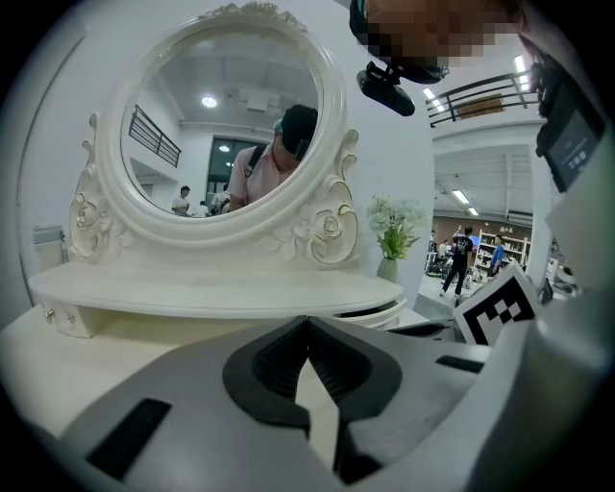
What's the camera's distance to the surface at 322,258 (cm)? about 30.8 cm
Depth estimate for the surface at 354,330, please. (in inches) about 3.1 in
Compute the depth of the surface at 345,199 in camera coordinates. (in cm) about 30.3 cm
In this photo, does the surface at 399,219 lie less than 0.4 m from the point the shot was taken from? yes
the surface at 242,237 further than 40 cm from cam no
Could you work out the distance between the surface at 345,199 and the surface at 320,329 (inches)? about 11.0 in
